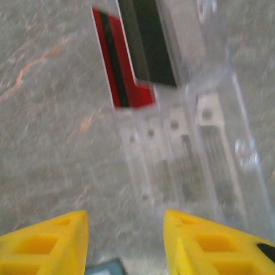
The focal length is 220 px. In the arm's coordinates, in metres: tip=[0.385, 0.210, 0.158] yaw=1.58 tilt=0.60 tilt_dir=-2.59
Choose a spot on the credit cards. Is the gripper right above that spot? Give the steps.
Credit cards: pixel (126, 86)
Where the gripper would land: (171, 177)
Error right in the image: about -0.026 m
Error up in the image: about 0.078 m
Image right, in the arm's axes = (cos(yaw), sin(yaw)) = (cos(1.58), sin(1.58)) = (-0.009, 1.000)
Image up, in the arm's axes = (-sin(yaw), cos(yaw)) = (-1.000, -0.009)
Move = error right * image right + error up * image up = -0.026 * (-0.009, 1.000) + 0.078 * (-1.000, -0.009) = (-0.078, -0.027) m
New position = tip + move = (0.385, 0.210) + (-0.078, -0.027) = (0.307, 0.183) m
Distance to move = sqrt((-0.078)^2 + (-0.027)^2) = 0.083 m
Lined up (within 0.02 m)? 0.083 >= 0.02, so no
